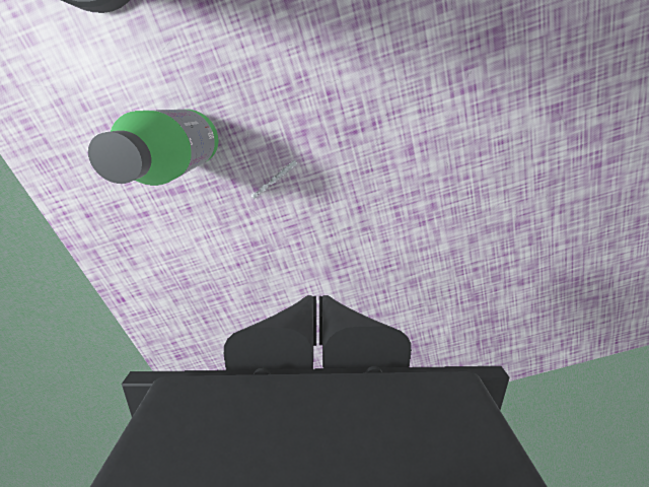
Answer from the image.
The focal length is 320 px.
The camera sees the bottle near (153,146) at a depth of 20.6 cm.
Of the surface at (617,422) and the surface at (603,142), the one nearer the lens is the surface at (603,142).
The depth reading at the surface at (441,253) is 37.9 cm.
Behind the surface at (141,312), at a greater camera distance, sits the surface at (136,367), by 110.3 cm.
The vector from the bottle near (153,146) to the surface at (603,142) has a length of 42.7 cm.
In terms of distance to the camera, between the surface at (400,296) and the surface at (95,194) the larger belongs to the surface at (400,296).
